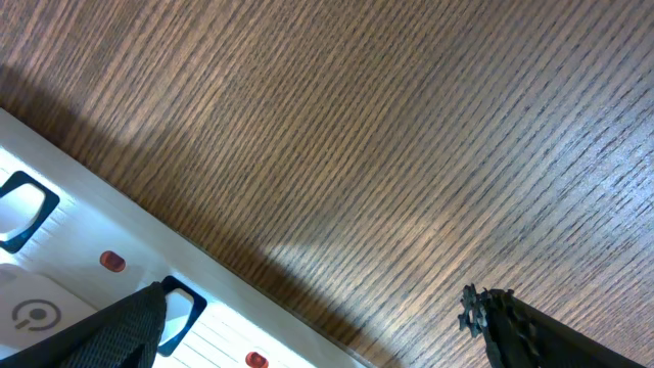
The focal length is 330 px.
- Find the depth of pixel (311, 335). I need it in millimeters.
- 118 millimeters
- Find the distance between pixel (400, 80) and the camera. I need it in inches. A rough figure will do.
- 4 inches
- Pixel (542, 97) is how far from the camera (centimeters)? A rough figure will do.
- 10 centimeters
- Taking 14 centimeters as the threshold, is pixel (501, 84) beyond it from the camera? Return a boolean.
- false
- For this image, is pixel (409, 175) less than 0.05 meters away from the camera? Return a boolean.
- false
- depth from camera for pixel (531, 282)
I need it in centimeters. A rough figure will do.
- 12 centimeters
